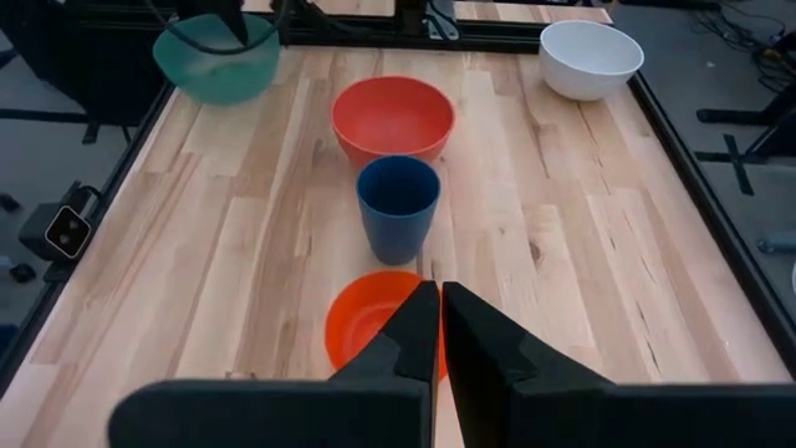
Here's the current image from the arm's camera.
Q: The tall dark blue plastic cup — how wide is it in reality (cm)? Reply in plain English.
A: My estimate is 7.5 centimetres.
Q: Of the tall dark blue plastic cup and the green bowl located at (222, 80), which lies nearer to the camera? Reply in plain English.
A: Should be the tall dark blue plastic cup.
Q: The tall dark blue plastic cup — how long is it (cm)? Reply in plain English.
A: That's around 10.6 centimetres.
